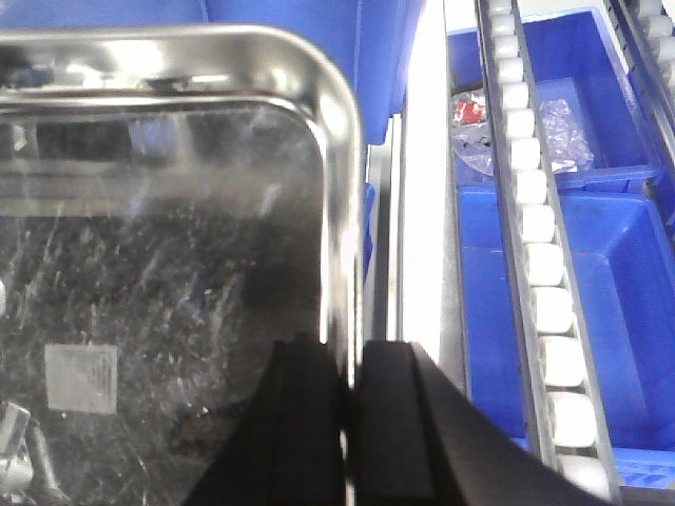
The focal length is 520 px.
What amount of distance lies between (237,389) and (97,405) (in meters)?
0.05

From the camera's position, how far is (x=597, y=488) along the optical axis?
10.52 inches

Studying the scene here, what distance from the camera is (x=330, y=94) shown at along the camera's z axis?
178 millimetres

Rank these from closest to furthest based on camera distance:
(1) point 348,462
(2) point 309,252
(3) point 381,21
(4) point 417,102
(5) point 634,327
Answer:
(1) point 348,462 → (2) point 309,252 → (3) point 381,21 → (4) point 417,102 → (5) point 634,327

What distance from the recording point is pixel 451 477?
71 mm

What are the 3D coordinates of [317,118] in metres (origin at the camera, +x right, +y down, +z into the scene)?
(-0.007, -0.042, 0.188)

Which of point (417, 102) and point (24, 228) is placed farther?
point (417, 102)

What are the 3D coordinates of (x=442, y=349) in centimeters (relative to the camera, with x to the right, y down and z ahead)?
(6.1, 6.5, 29.8)

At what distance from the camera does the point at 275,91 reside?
18.9 cm

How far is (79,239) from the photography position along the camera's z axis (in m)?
0.19

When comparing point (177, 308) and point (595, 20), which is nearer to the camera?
point (177, 308)

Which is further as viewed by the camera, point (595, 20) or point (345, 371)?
point (595, 20)

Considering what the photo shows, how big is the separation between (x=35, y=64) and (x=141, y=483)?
0.15 metres

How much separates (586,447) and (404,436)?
0.24m

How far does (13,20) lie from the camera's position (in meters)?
0.22

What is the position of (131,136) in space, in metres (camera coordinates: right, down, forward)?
(-0.077, -0.037, 0.197)

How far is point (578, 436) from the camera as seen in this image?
28.2 centimetres

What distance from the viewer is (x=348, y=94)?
0.17 meters

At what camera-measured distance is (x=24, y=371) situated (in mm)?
178

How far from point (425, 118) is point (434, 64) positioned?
80mm

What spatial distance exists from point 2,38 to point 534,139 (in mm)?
363

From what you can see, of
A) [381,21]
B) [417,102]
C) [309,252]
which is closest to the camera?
[309,252]
